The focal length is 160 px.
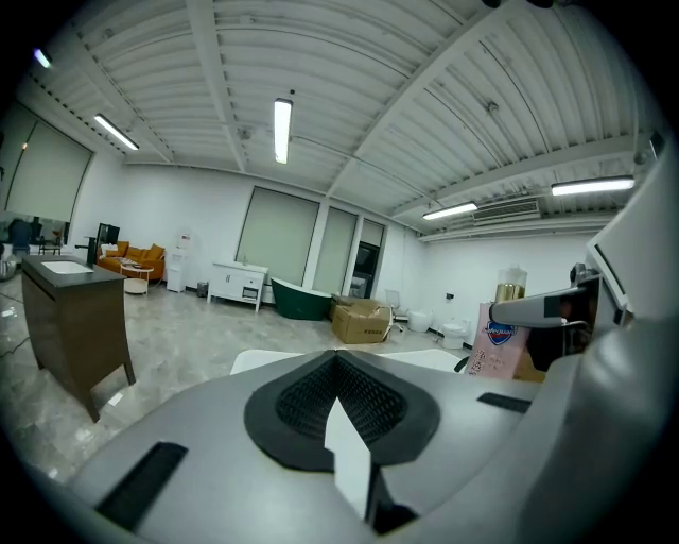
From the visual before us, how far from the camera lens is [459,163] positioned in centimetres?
161.1

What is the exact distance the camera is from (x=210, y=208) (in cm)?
274.2

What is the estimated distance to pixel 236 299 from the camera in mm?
2608

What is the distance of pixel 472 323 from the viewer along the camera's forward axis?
9.005 feet

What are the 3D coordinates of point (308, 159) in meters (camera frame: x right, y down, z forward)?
(-0.468, -2.042, 2.451)

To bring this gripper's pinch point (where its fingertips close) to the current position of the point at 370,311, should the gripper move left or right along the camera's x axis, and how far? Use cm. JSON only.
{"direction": "right", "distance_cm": 56.1}

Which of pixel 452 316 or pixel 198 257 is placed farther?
pixel 452 316

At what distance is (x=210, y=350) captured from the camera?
1265 mm

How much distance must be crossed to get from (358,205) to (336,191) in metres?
0.583

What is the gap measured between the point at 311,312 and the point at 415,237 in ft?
11.866

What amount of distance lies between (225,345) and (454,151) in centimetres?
358.5

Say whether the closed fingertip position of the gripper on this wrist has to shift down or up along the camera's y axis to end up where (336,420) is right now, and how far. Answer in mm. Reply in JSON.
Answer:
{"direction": "down", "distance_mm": 716}

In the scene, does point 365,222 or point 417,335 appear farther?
point 365,222

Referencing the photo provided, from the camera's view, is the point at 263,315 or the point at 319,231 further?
the point at 319,231

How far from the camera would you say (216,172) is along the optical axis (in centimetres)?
268.7

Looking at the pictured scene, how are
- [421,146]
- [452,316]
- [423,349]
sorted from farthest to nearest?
[452,316], [423,349], [421,146]

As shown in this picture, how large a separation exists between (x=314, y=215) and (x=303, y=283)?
5.187 ft

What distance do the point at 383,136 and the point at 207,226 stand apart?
356.3cm

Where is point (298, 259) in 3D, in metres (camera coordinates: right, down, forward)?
(-0.807, -0.347, 3.512)

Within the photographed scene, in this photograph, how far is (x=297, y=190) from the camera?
332.7cm

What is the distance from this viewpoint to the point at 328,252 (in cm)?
370.4

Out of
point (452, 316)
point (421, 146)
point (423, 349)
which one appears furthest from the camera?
point (452, 316)

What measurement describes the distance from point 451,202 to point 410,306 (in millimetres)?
2951

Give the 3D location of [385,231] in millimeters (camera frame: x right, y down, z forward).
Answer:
(1362, -1184, 4089)

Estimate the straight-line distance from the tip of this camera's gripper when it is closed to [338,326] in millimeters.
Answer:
2502

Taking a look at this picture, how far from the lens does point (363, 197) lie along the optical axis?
347.5 centimetres

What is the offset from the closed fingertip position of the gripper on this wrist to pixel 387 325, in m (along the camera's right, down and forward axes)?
(0.862, 0.774, 2.379)
